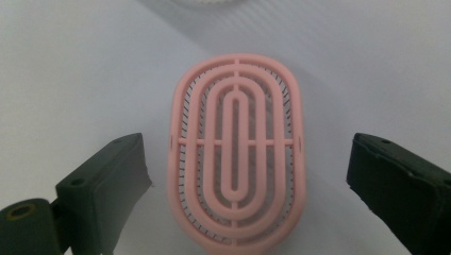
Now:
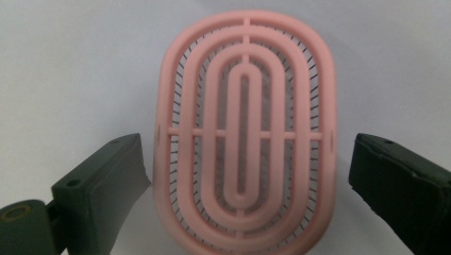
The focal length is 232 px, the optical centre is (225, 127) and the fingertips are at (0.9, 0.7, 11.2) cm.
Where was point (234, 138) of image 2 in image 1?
[228, 146]
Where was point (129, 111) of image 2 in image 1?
[145, 131]
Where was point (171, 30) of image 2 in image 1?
[180, 69]
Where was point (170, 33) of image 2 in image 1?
[179, 71]
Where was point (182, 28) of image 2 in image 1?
[188, 67]
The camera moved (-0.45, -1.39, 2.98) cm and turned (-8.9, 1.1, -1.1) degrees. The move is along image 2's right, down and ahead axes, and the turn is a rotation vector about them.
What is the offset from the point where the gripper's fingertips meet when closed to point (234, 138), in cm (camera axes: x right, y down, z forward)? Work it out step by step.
Match in image 1: (228, 146)
Lens distortion: small
Corrected for the turn = (228, 146) rotated by (8.9, -1.1, 1.1) degrees = (224, 110)
Shift in y = 110 - 138 = -28 px
Pixels from centre = 110 - 127 = -17 px
Depth = (focal length × move down - pixels from centre × move ahead) / shift = (232 × (-1.39) - (-17) × 2.98) / (-28) = (-322.48 - (-50.66)) / (-28) = -271.82 / (-28) = 9.7 cm
Right of the camera = (x - centre x) × depth / focal length = (234 - 225) × 9.7 / 232 = 0.4 cm
Down from the camera = (y - centre y) × depth / focal length = (138 - 127) × 9.7 / 232 = 0.5 cm
From the fingertips = (right, down, depth) - fingertips = (0.4, 0.5, 9.7) - (0.9, 0.7, 11.2) = (-0.5, -0.2, -1.5) cm
Between the fingers? yes
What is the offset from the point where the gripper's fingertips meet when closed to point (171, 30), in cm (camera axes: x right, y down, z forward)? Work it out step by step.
Match in image 1: (180, 69)
Lens distortion: small
Corrected for the turn = (180, 69) rotated by (8.9, -1.1, 1.1) degrees = (174, 28)
Shift in x = 174 - 171 = 3 px, too small to triangulate
Depth by eye ≈ 13.6 cm
Right of the camera = (x - centre x) × depth / focal length = (171 - 225) × 13.6 / 232 = -3.2 cm
Down from the camera = (y - centre y) × depth / focal length = (30 - 127) × 13.6 / 232 = -5.7 cm
From the fingertips = (right, down, depth) - fingertips = (-3.2, -5.7, 13.6) - (0.9, 0.7, 11.2) = (-4.1, -6.4, 2.4) cm
Between the fingers? no
